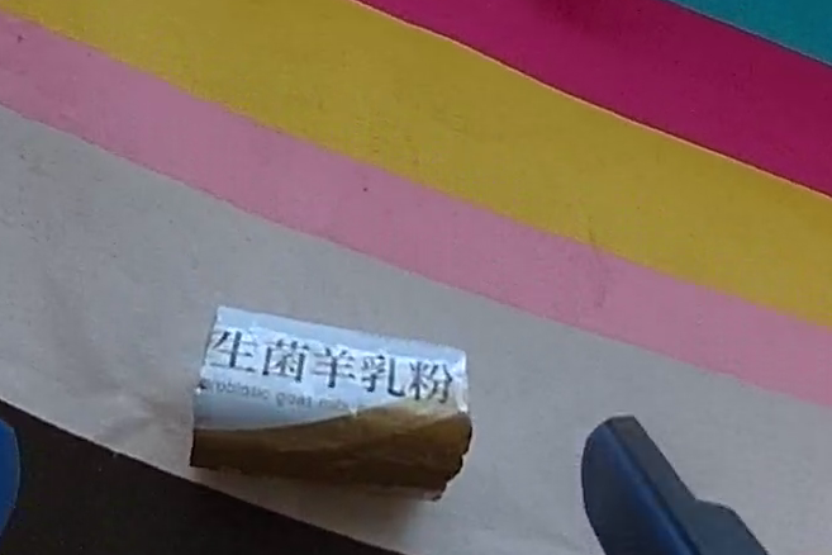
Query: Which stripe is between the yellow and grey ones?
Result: The pink stripe
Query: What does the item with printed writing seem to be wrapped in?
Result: It seems to be wrapped in shiny plastic or foil.
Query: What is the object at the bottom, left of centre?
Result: It is a white and gold wrapped item with Chinese writing on it, apparently a goat milk powder packet.
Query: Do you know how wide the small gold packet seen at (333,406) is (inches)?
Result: 1.0
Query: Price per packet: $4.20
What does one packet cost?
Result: $4.20
